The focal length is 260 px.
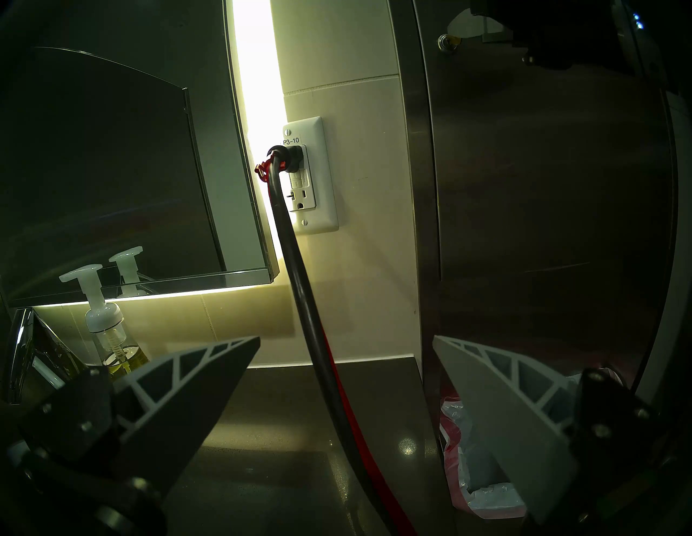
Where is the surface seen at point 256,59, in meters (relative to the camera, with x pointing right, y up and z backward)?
(-0.095, 0.226, -0.249)

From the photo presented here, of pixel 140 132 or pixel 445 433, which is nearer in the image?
pixel 140 132

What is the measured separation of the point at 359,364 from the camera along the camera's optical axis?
0.348 m

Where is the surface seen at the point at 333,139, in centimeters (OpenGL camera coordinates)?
(-1.2, 13.8, -27.1)

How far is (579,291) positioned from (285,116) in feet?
1.396

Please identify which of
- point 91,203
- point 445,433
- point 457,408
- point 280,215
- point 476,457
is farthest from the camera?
point 457,408

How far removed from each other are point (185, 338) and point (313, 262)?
23.2 cm

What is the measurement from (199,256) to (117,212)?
118mm

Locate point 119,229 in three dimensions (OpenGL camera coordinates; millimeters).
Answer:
(-262, 46, -268)

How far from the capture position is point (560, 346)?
34.1 centimetres

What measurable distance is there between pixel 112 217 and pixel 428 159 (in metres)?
0.362

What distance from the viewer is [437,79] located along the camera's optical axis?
0.241 m

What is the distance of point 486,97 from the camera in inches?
9.57

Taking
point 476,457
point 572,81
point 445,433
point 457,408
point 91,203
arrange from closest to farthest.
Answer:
1. point 572,81
2. point 91,203
3. point 476,457
4. point 445,433
5. point 457,408

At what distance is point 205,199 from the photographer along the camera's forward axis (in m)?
0.245

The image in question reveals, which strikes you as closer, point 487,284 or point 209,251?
point 209,251

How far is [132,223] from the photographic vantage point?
26.4cm

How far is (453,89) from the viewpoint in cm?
24.3

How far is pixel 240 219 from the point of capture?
0.807ft

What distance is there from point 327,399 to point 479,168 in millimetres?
270

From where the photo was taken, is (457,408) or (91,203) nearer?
(91,203)

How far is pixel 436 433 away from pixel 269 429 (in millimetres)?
173

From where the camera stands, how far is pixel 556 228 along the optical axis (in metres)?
0.283
